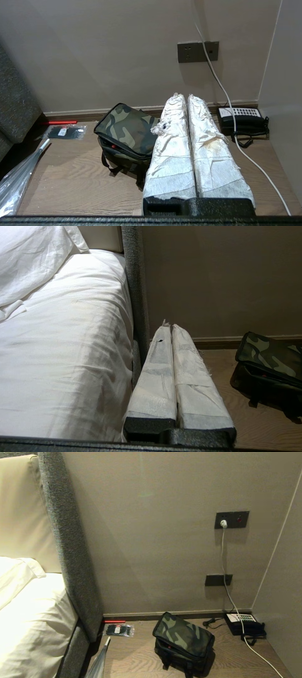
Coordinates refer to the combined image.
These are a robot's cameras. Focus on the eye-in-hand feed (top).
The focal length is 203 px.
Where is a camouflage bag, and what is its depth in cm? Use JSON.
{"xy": [125, 131], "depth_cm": 82.3}
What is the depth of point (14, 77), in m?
0.90
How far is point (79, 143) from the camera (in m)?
1.03
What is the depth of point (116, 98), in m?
1.05
